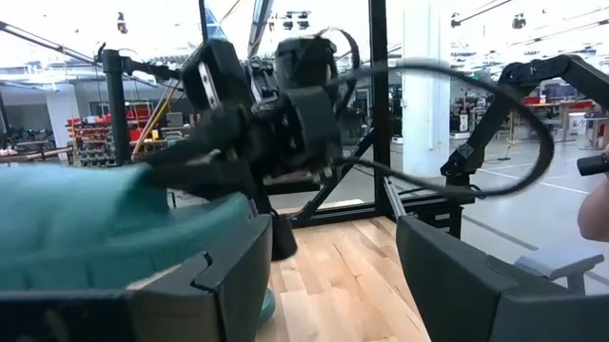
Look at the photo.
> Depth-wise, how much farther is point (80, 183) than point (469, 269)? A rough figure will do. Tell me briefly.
About 3 in further away.
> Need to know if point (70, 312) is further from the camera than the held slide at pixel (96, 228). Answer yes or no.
no
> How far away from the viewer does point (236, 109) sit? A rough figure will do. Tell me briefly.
Depth: 8 in.
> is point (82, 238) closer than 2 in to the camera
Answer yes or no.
no
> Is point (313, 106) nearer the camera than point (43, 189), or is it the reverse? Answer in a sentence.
Point (43, 189) is closer.
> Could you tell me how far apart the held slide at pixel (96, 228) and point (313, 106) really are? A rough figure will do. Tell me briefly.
6 in or so.
